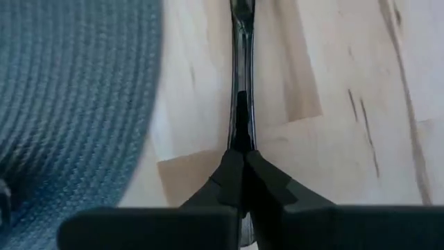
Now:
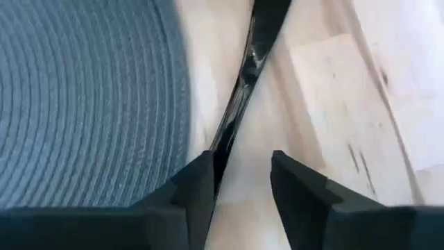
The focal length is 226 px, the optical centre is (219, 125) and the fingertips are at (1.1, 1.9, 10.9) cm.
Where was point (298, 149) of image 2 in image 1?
[295, 95]
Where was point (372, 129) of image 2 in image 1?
[376, 73]
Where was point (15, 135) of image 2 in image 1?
out of view
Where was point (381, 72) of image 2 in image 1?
[395, 10]
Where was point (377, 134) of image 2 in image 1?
[381, 78]
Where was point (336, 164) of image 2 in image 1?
[333, 111]
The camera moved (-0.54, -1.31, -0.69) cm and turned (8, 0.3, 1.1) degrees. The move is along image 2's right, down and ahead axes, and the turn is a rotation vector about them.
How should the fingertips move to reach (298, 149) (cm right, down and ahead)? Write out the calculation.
Match in image 1: (295, 95)
Lens distortion: small
Without the rotation = (295, 95) rotated by (-8, -0.3, -1.1) degrees = (293, 125)
Disparity in y = 125 - 149 = -24 px
Pixels from centre = 125 - 125 = 0 px
Depth = (focal length · move down - pixels from centre · move ahead) / disparity = (226 · (-1.31) - 0 · (-0.69)) / (-24) = (-296.06 - 0) / (-24) = -296.06 / (-24) = 12.3 cm
Right of the camera = (x - centre x) · depth / focal length = (298 - 219) · 12.3 / 226 = 4.3 cm
Down from the camera = (y - centre y) · depth / focal length = (149 - 125) · 12.3 / 226 = 1.3 cm
Offset = (right, down, depth) - fingertips = (4.3, 1.3, 12.3) - (1.1, 1.9, 10.9) = (3.2, -0.6, 1.4) cm
If I closed now, would that point be between the fingertips? maybe
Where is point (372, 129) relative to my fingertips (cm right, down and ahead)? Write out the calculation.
Match in image 1: (376, 73)
Lens distortion: small
Without the rotation = (376, 73) rotated by (-8, -0.3, -1.1) degrees = (370, 103)
Disparity in y = 103 - 129 = -26 px
Pixels from centre = 103 - 125 = -22 px
Depth = (focal length · move down - pixels from centre · move ahead) / disparity = (226 · (-1.31) - (-22) · (-0.69)) / (-26) = (-296.06 - 15.18) / (-26) = -311.24 / (-26) = 12.0 cm
Right of the camera = (x - centre x) · depth / focal length = (372 - 219) · 12.0 / 226 = 8.1 cm
Down from the camera = (y - centre y) · depth / focal length = (129 - 125) · 12.0 / 226 = 0.2 cm
Offset = (right, down, depth) - fingertips = (8.1, 0.2, 12.0) - (1.1, 1.9, 10.9) = (7.0, -1.7, 1.1) cm
If I closed now, would that point be between the fingertips? no
